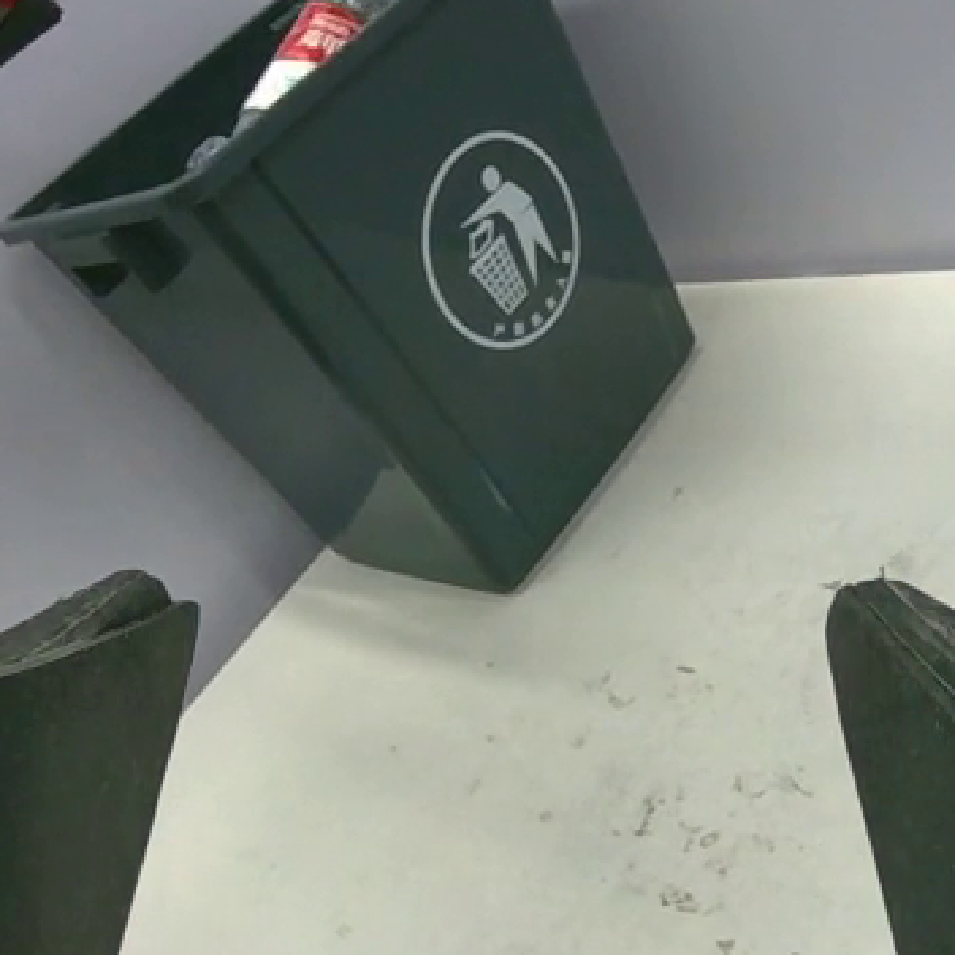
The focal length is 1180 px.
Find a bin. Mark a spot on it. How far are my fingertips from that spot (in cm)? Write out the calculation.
Where the fingertips would meet: at (504, 596), depth: about 14.9 cm
Bin: at (389, 288), depth: about 66.1 cm
Forward = object depth - fingertip depth = 66.1 - 14.9 = 51.2 cm
Right of the fingertips: about -7.5 cm
Down from the fingertips: about -10.9 cm
Distance = sqrt(forward^2 + right^2 + down^2) = sqrt(51.2^2 + (-7.5)^2 + (-10.9)^2) = 52.9 cm
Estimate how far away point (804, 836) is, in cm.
53.5
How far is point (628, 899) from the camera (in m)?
0.558
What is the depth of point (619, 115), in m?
0.882
